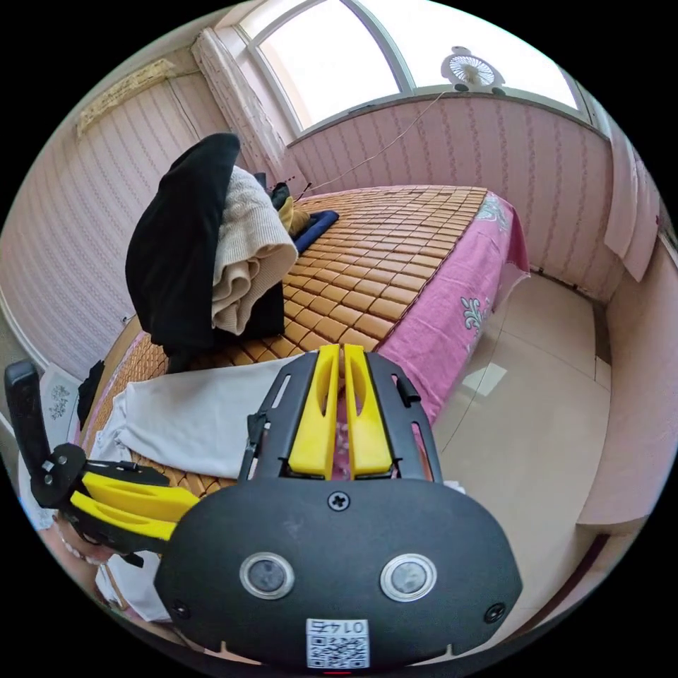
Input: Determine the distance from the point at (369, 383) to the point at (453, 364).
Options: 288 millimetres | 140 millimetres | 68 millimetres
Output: 140 millimetres
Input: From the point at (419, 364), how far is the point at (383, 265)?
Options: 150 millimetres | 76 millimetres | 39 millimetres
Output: 150 millimetres
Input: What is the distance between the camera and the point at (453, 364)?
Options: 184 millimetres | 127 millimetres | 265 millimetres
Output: 184 millimetres
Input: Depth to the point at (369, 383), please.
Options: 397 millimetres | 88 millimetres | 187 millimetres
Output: 88 millimetres
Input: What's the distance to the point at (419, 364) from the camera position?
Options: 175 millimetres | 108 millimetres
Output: 175 millimetres
